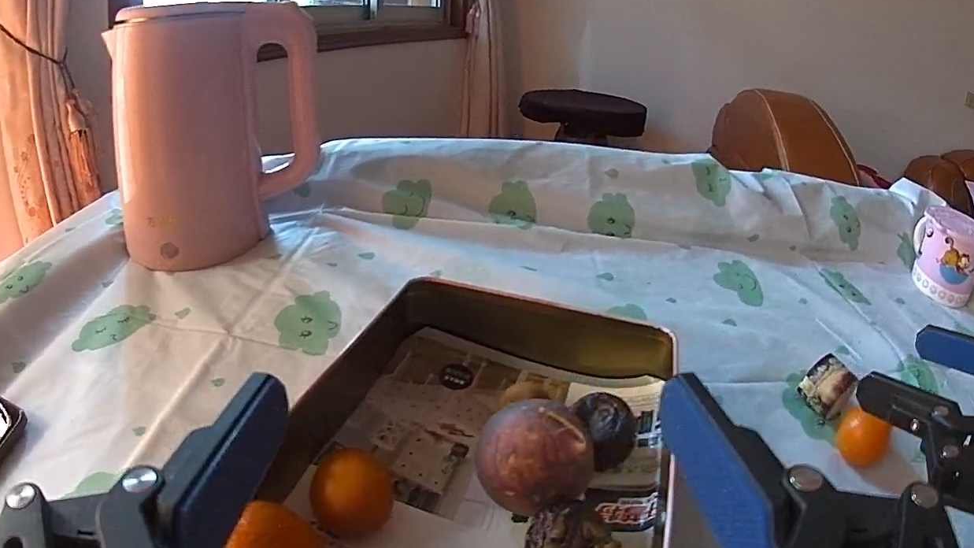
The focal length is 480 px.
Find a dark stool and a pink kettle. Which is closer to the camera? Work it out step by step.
Dark stool: pixel (584, 112), depth: about 199.5 cm
Pink kettle: pixel (210, 131), depth: about 32.9 cm
Comparison: 32.9 < 199.5
Closer: pink kettle
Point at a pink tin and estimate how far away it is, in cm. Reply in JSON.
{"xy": [549, 320], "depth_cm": 25.5}
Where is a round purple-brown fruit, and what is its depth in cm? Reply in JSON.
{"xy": [537, 462], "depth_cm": 16.2}
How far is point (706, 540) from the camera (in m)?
0.16
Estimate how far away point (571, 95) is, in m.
2.28
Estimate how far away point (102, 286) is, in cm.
31.0
